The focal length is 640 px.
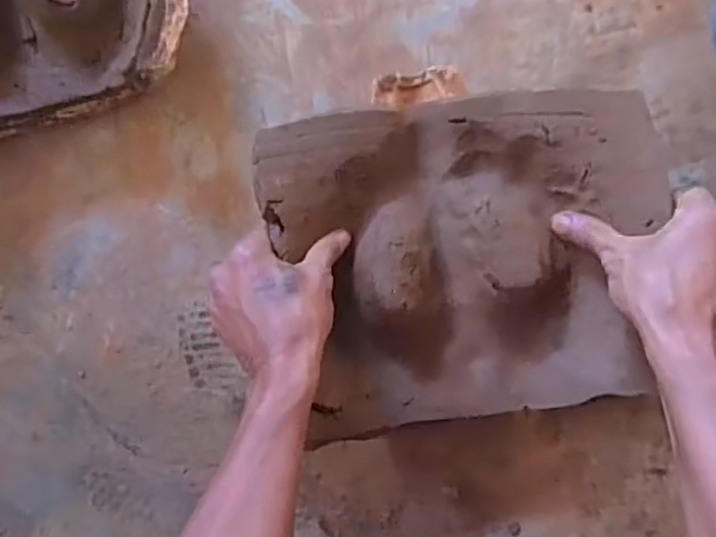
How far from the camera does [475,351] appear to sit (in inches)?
20.42

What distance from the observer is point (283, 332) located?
422 mm

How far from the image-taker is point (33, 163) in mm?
527

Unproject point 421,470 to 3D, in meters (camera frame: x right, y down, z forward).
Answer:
(0.050, 0.170, 0.557)

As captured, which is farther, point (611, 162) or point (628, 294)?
point (611, 162)

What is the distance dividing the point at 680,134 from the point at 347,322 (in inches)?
12.86

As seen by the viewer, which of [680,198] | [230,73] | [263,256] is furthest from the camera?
[230,73]

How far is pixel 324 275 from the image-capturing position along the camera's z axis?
0.461 meters

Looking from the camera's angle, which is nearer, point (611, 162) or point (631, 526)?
point (611, 162)

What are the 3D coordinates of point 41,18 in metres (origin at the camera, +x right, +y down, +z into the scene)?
(-0.259, -0.205, 0.489)

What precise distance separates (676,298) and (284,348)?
24.8 cm

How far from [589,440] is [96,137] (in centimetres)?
49.5

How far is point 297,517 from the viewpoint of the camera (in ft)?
1.812

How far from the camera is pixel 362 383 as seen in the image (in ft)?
1.664

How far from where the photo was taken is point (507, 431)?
56.6 cm

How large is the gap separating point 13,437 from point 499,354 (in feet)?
1.363

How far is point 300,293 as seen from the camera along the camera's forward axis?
1.432 ft

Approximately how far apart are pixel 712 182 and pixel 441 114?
0.247 metres

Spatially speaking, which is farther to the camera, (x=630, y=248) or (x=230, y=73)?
(x=230, y=73)

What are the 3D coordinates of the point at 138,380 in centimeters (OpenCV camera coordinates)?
(-19.1, 9.7, 53.8)

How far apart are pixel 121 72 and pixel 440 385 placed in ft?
1.156

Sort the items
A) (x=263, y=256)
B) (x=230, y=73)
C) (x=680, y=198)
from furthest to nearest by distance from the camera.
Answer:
1. (x=230, y=73)
2. (x=680, y=198)
3. (x=263, y=256)

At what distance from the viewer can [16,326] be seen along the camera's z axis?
0.529 metres
